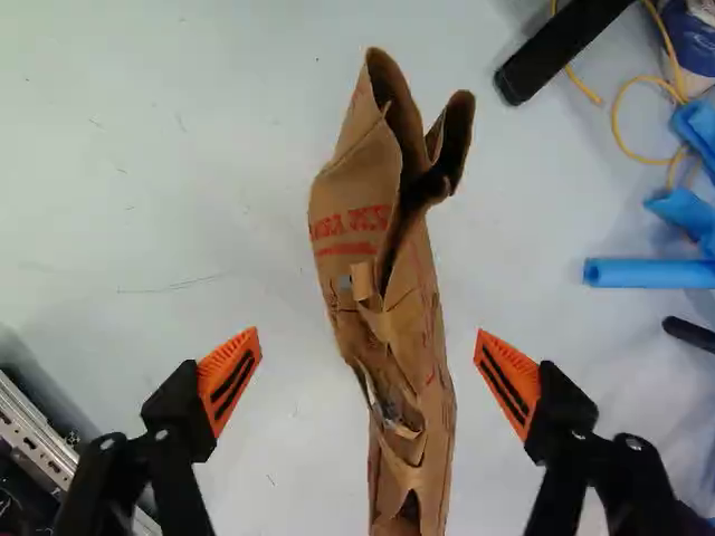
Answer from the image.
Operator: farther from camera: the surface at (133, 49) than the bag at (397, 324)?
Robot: Yep
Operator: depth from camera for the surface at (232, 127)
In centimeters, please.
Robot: About 38.9 cm
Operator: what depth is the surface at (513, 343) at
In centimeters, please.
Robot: About 54.8 cm
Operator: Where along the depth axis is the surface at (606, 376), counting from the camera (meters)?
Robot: About 0.609 m
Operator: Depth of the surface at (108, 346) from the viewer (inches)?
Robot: About 17.0 in
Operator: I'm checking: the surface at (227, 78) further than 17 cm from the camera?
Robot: Yep
